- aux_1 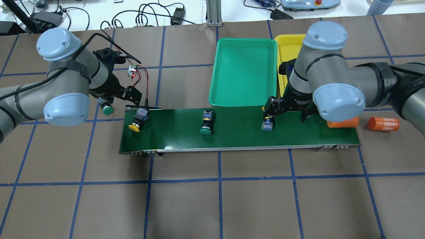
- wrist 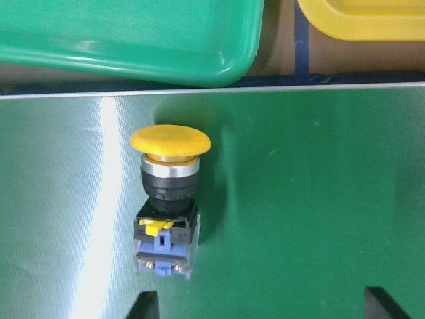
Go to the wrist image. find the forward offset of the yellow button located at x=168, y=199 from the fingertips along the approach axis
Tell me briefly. 0.5 inches more.
